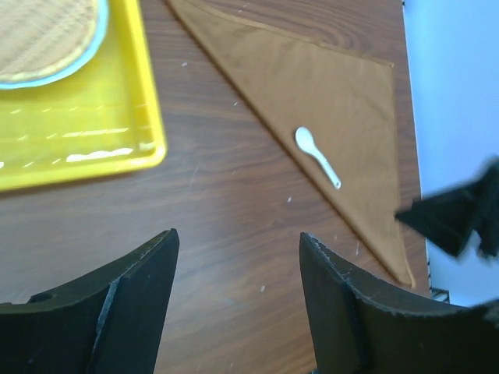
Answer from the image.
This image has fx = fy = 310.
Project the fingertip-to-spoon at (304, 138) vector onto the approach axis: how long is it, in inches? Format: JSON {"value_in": 12.1}
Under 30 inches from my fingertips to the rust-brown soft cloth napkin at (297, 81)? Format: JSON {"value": true}
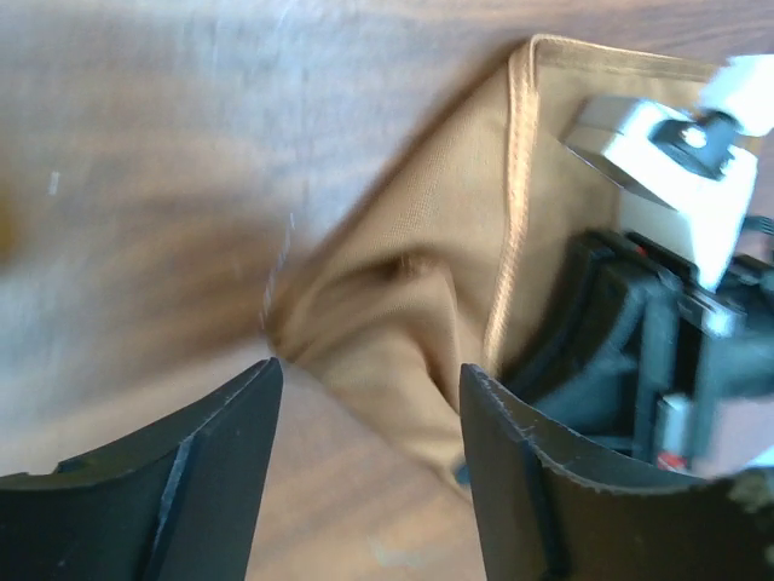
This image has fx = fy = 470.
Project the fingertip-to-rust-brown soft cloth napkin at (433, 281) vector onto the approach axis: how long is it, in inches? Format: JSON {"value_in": 1.5}
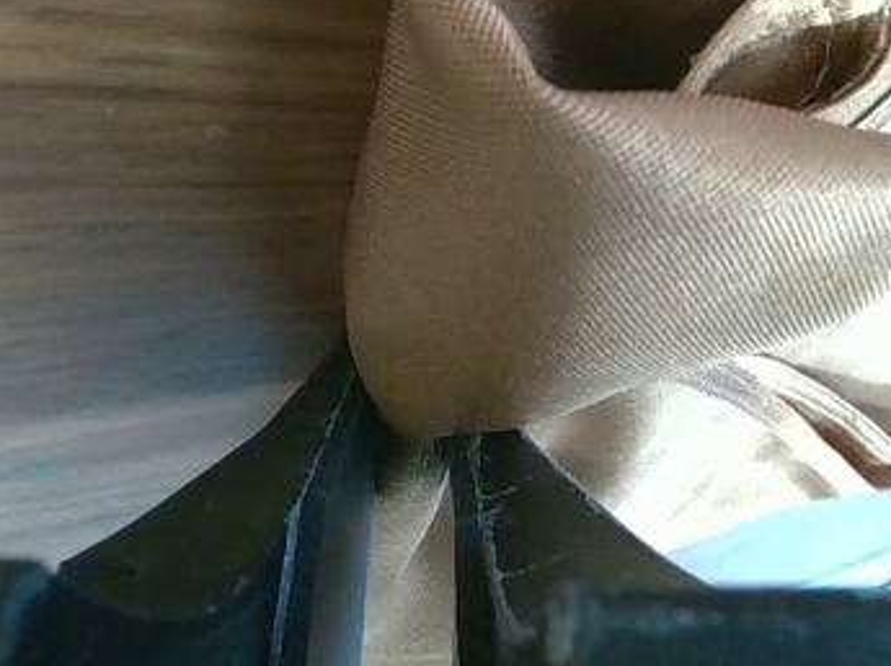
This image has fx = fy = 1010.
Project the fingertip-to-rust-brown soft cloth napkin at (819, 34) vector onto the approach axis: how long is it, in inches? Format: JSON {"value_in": 0.6}
